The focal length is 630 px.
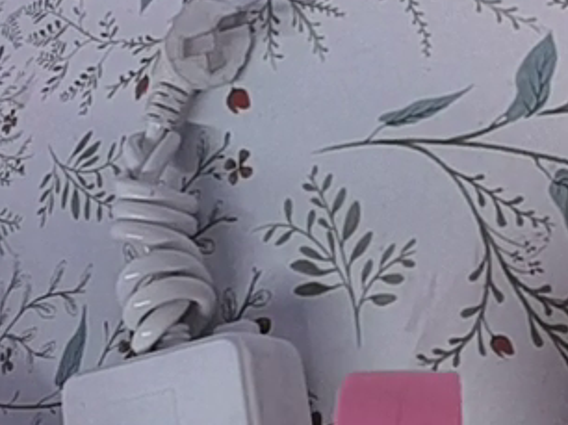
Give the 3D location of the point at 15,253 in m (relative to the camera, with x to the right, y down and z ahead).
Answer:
(-0.127, 0.018, 0.283)

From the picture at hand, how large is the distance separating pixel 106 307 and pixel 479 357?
14.4 cm

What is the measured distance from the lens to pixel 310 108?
0.205m

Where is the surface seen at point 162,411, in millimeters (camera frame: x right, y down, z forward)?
(-34, 54, 166)

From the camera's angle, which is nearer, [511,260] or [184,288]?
[511,260]

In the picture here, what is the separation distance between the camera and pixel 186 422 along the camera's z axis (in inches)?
6.32

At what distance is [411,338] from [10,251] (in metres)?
0.206

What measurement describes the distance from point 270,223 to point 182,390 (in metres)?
0.062

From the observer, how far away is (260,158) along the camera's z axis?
0.211 meters

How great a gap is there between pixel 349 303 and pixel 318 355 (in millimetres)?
18

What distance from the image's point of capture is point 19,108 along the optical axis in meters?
0.318

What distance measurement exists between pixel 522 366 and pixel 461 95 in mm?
79

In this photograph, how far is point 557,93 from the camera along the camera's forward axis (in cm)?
15.9

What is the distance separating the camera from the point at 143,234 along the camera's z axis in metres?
0.191

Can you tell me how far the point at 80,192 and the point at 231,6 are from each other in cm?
10.3

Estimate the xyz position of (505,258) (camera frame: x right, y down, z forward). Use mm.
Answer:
(57, 12, 155)

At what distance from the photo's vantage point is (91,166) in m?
0.264

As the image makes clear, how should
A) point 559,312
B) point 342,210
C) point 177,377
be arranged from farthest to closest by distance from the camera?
point 342,210, point 177,377, point 559,312

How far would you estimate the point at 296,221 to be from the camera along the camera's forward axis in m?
0.196

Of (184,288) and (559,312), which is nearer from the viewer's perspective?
(559,312)

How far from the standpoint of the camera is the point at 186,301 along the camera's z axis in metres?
0.188

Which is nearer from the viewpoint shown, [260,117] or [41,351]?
[260,117]

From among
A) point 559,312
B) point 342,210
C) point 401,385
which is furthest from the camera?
point 342,210
